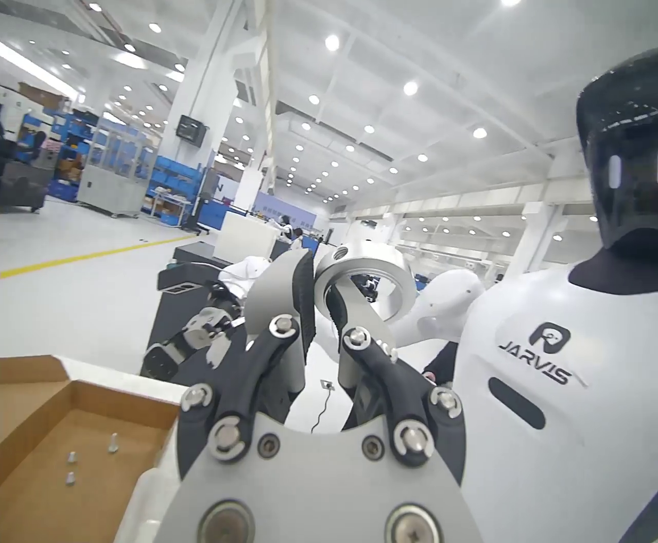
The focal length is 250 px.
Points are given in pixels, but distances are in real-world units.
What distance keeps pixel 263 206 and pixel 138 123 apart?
3655 millimetres

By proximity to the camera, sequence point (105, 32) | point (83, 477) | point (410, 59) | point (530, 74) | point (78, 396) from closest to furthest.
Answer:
point (83, 477) < point (78, 396) < point (530, 74) < point (410, 59) < point (105, 32)

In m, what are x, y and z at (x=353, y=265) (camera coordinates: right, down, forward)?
(0.011, -0.003, 0.115)

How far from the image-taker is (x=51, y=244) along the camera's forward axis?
2578 mm

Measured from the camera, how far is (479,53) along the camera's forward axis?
367.3 centimetres

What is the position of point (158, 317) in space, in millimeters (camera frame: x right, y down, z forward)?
(-810, 216, 1117)

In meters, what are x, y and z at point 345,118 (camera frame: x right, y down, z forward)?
(0.429, -4.034, 6.471)

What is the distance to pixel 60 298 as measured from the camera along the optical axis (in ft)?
5.893

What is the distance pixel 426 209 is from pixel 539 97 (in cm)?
382.3

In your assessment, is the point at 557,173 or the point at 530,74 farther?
the point at 557,173

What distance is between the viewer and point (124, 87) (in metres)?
5.380

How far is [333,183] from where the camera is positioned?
309.68 inches

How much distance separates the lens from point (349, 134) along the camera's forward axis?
6951mm

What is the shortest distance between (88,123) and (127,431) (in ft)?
23.454

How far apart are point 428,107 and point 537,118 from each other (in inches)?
78.95

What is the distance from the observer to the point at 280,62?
5.547m

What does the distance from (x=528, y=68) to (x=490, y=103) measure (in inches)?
34.85

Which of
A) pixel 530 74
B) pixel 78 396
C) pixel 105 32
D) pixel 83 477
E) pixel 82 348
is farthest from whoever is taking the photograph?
pixel 105 32

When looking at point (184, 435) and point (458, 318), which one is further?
point (458, 318)

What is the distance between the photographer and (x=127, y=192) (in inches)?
194.57

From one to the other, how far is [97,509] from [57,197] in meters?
6.902

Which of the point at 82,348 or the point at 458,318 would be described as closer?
the point at 458,318

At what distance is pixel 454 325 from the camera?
0.471 m
